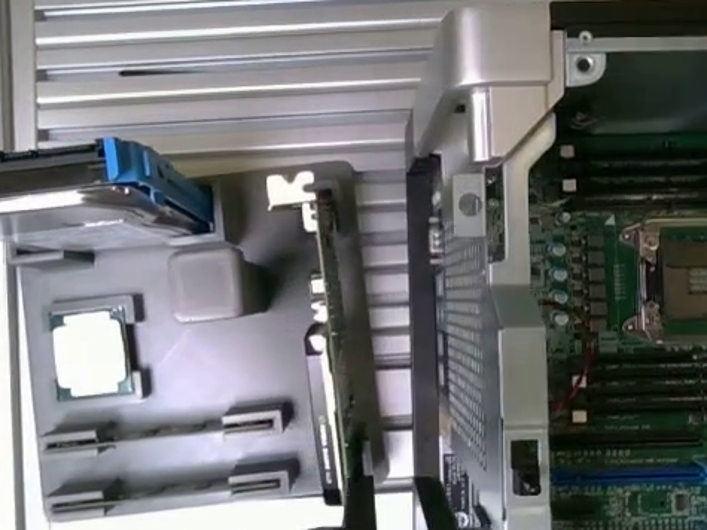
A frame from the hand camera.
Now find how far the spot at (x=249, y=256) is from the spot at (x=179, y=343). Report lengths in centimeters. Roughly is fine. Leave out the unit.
7
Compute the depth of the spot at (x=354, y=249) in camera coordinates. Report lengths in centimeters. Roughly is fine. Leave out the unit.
38
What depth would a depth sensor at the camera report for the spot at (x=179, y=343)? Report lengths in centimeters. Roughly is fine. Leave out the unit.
37
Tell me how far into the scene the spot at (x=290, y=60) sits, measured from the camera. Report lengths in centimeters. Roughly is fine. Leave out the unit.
39
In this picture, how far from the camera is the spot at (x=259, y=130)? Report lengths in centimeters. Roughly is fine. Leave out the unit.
38
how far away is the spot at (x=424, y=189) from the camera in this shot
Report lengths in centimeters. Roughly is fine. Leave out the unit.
37
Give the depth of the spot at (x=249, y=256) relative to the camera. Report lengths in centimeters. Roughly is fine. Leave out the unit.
37
